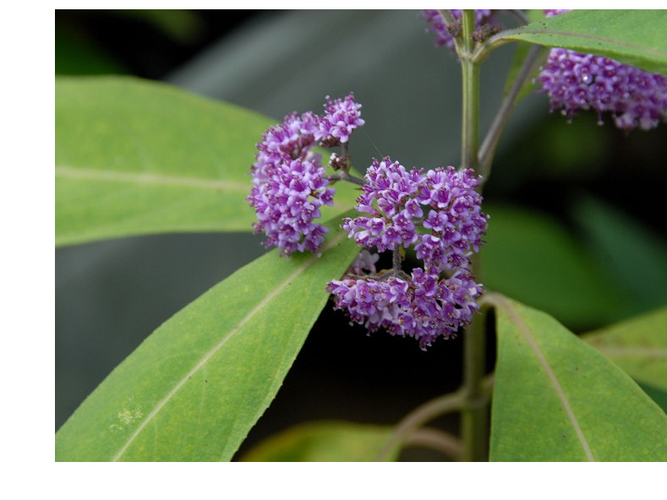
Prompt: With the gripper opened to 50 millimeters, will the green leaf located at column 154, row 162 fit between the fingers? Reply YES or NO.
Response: YES.

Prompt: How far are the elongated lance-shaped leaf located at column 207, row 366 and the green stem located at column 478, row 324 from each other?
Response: 57 millimeters.

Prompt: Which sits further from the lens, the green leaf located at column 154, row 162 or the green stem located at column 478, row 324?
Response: The green leaf.

